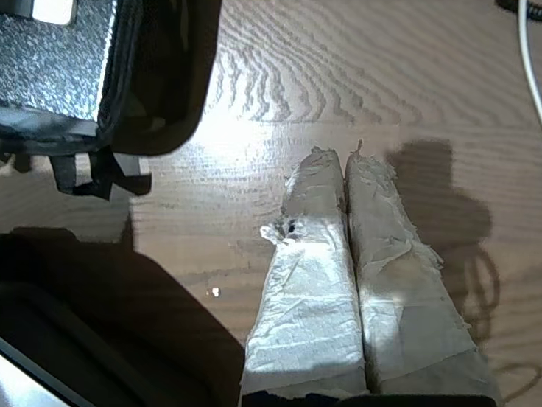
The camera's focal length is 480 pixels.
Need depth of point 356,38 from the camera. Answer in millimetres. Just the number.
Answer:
516
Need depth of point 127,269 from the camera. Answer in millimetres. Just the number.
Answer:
583
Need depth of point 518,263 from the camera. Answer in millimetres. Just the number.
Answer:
538
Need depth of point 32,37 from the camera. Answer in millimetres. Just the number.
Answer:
391
